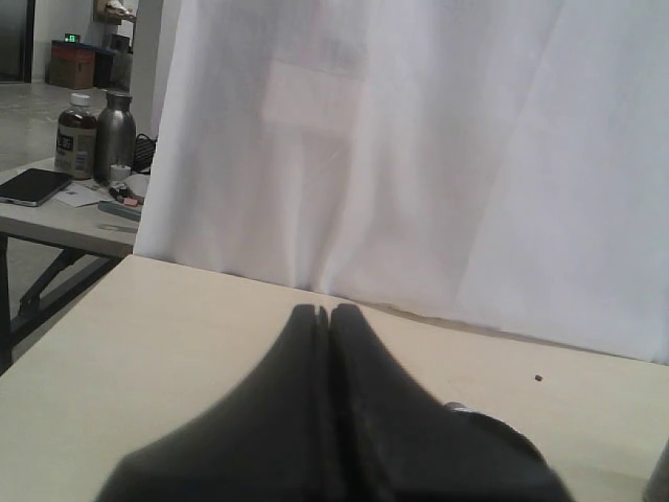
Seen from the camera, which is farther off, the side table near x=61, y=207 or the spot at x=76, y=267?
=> the spot at x=76, y=267
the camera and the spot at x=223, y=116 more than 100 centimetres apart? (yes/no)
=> no
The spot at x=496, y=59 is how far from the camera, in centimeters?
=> 64.3 centimetres
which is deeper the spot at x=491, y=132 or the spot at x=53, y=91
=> the spot at x=53, y=91
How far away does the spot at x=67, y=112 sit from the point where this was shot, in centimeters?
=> 102.0 centimetres
